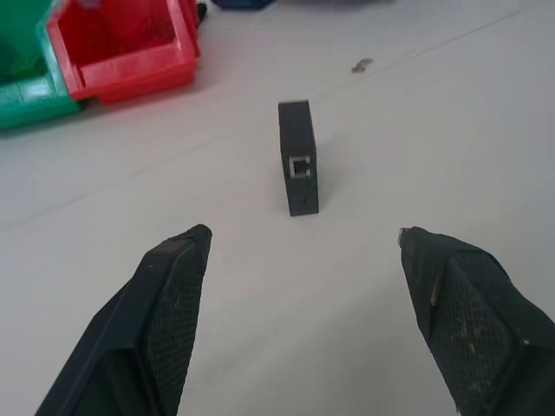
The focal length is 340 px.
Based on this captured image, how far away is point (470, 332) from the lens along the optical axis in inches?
2.53

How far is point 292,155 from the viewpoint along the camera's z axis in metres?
0.172

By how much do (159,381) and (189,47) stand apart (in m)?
0.289

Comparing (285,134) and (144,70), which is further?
(144,70)

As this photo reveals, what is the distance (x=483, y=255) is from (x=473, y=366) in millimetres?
23

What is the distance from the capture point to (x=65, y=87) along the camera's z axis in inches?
11.33

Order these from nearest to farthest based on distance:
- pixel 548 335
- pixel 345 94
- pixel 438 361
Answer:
pixel 548 335 → pixel 438 361 → pixel 345 94

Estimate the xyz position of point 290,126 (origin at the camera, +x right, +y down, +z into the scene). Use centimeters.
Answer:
(0.7, -4.5, 18.4)

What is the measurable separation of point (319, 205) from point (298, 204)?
18 mm

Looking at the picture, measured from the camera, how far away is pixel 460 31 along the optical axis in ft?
1.047

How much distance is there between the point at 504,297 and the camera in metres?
0.062

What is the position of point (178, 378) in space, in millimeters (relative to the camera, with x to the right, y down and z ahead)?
(-22, 37, 74)

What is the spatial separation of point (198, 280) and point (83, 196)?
0.668 feet

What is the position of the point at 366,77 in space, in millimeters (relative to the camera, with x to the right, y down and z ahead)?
(77, -115, 295)

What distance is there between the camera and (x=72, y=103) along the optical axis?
0.301 meters

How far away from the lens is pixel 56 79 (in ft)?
0.947

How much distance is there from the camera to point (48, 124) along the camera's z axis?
313 mm

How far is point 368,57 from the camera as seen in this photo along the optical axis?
31.6 cm

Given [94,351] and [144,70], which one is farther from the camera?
[144,70]

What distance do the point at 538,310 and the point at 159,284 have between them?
0.070m

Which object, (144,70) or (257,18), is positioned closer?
(144,70)

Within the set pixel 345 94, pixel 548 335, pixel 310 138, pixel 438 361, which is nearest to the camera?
pixel 548 335
